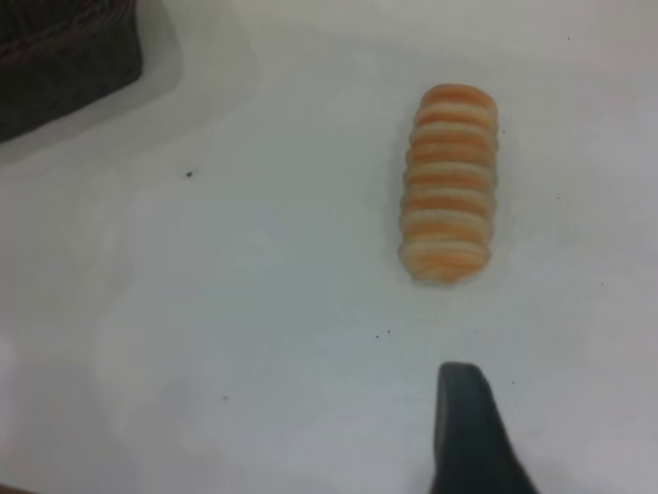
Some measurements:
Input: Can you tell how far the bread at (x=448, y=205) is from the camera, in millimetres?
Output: 416 mm
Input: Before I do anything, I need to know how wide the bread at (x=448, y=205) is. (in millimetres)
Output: 61 mm
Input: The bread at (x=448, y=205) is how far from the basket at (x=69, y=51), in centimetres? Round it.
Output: 30 cm
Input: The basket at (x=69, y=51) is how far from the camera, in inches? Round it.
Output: 18 in
